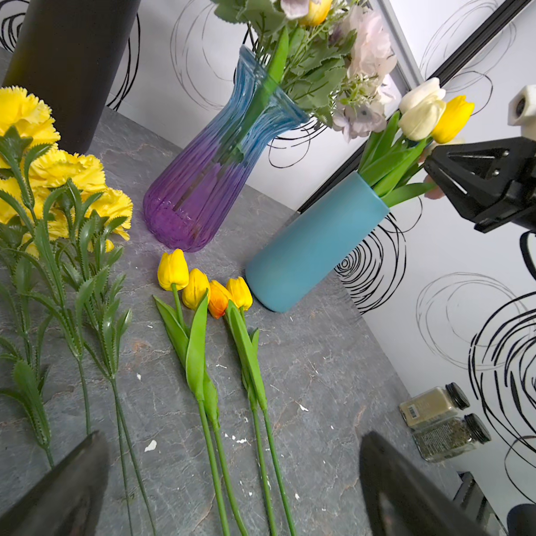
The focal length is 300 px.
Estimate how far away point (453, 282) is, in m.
0.69
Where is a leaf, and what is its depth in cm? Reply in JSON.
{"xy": [4, 356], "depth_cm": 20.3}
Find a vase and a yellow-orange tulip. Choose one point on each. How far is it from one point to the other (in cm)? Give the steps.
Vase: pixel (192, 194), depth ≈ 36.6 cm
Yellow-orange tulip: pixel (195, 291), depth ≈ 34.8 cm
Gap across the image ≈ 11.0 cm
Depth gap = 36.6 - 34.8 = 1.8 cm
Distance = sqrt(gap across the image^2 + depth gap^2) = sqrt(11.0^2 + 1.8^2) = 11.1 cm
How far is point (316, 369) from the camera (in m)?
0.47
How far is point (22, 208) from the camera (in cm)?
20.5
